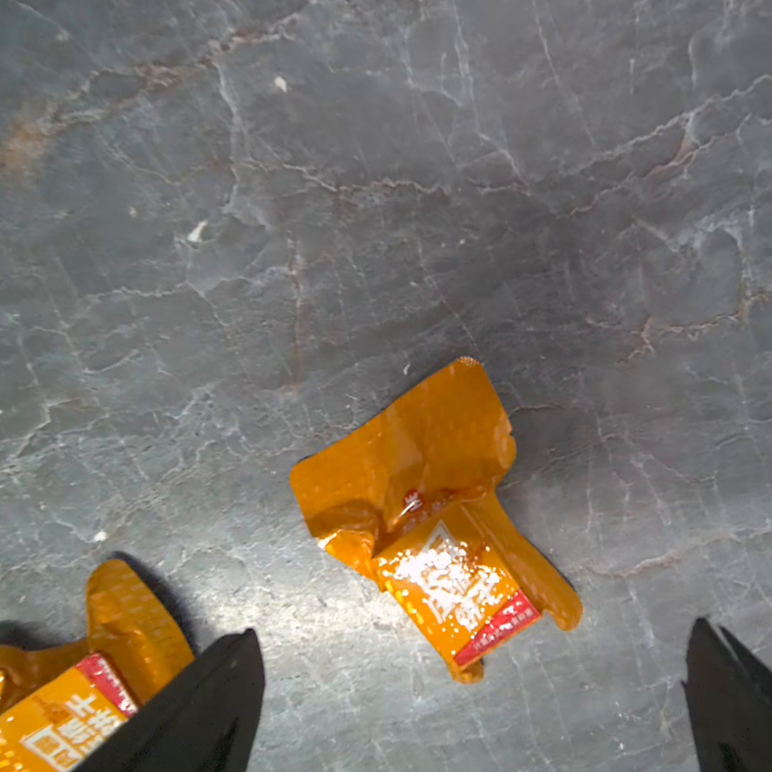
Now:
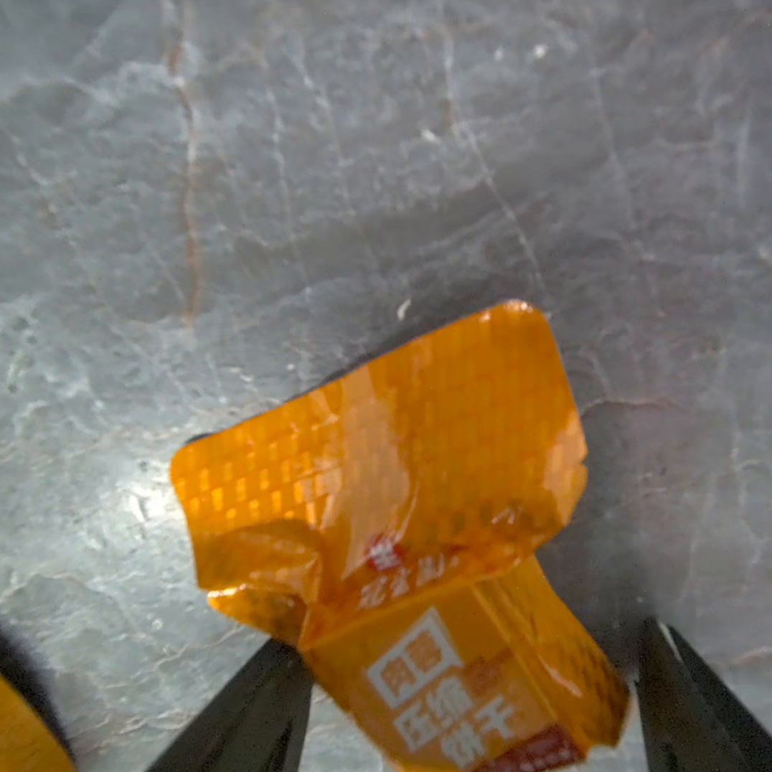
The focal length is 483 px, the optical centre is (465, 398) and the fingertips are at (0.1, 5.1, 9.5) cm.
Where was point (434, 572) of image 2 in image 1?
[441, 507]
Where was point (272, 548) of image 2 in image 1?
[350, 514]
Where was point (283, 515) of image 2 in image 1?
[354, 496]
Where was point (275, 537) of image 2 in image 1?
[351, 509]
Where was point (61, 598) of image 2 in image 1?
[211, 565]
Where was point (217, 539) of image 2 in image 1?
[318, 514]
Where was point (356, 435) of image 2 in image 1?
[391, 440]
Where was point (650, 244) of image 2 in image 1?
[530, 322]
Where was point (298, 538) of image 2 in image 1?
[364, 507]
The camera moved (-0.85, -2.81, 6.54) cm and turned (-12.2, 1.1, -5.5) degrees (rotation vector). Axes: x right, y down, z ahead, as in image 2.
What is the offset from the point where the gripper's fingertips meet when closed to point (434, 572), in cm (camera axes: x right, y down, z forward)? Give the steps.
Match in image 1: (441, 507)
Lens distortion: small
Without the rotation = (441, 507) rotated by (12.2, -1.1, 5.5) degrees = (427, 399)
Shift in y = 399 − 572 = -173 px
Pixels from centre = 399 − 398 = 1 px
Depth = (focal length × move down − pixels from centre × move ahead) / shift = (483 × (-2.81) − 1 × 6.54) / (-173) = (-1357.23 − 6.54) / (-173) = -1363.77 / (-173) = 7.9 cm
Right of the camera ≈ -0.5 cm
Down from the camera ≈ 2.7 cm
Offset = (right, down, depth) − fingertips = (-0.5, 2.7, 7.9) − (0.1, 5.1, 9.5) = (-0.6, -2.4, -1.6) cm
Would the fingertips close on that exact spot? no
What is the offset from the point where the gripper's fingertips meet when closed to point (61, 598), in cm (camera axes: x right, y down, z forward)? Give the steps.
Match in image 1: (211, 565)
Lens distortion: small
Without the rotation = (211, 565) rotated by (12.2, -1.1, 5.5) degrees = (201, 433)
Shift in y = 433 − 598 = -165 px
Pixels from centre = 433 − 398 = 35 px
Depth = (focal length × move down − pixels from centre × move ahead) / shift = (483 × (-2.81) − 35 × 6.54) / (-165) = (-1357.23 − 228.9) / (-165) = -1586.13 / (-165) = 9.6 cm
Right of the camera ≈ -8.1 cm
Down from the camera ≈ 3.8 cm
Offset = (right, down, depth) − fingertips = (-8.1, 3.8, 9.6) − (0.1, 5.1, 9.5) = (-8.2, -1.3, 0.1) cm
Would the fingertips close on that exact spot? no
